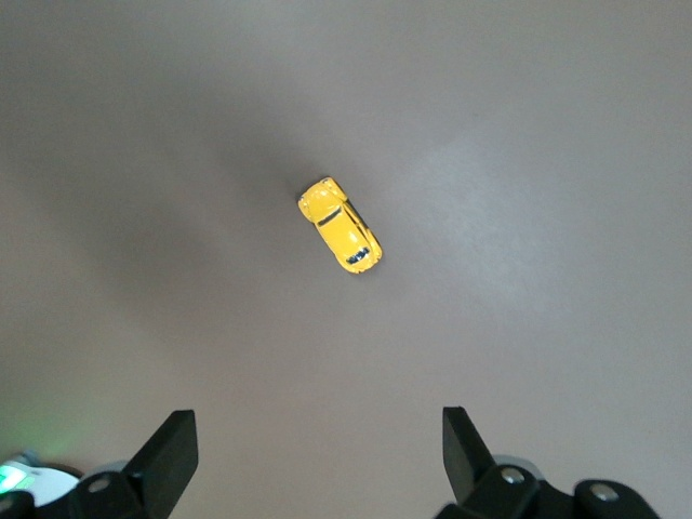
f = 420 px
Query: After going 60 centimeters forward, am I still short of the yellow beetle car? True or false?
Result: False.
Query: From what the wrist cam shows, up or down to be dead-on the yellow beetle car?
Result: Up.
